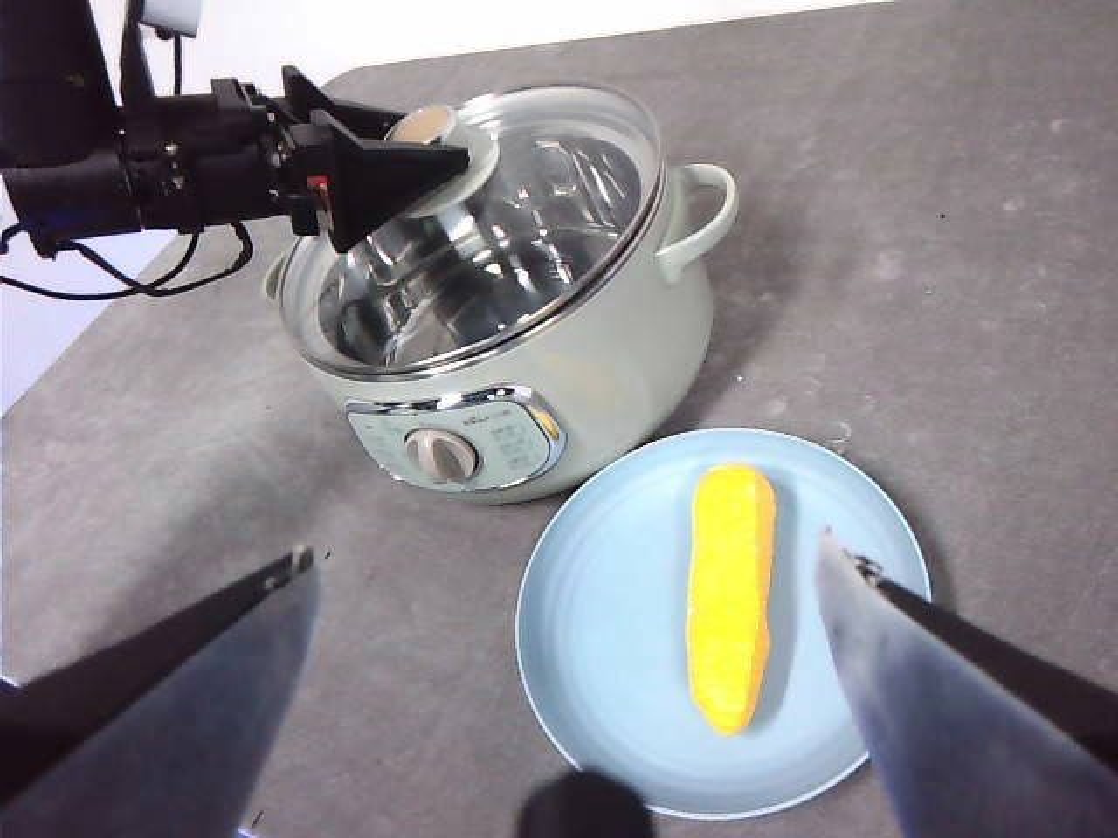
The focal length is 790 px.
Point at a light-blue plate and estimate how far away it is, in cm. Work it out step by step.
Pixel: (603, 589)
Edges: (644, 798), (783, 436)
Size in the image = √((783 − 644)² + (798 − 436)²) = 388 px
Actual size ≈ 19.3 cm
Distance = focal length × actual size / size in the image = 790 × 19.3 / 388 = 39.3 cm
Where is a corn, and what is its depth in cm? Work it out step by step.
Pixel: (736, 501)
Edges: (723, 734), (735, 465)
Size in the image = √((735 − 723)² + (734 − 465)²) = 269 px
Actual size ≈ 12.7 cm
Distance = focal length × actual size / size in the image = 790 × 12.7 / 269 = 37.3 cm
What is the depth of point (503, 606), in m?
0.44
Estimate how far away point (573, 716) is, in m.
0.38
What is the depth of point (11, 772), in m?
0.07
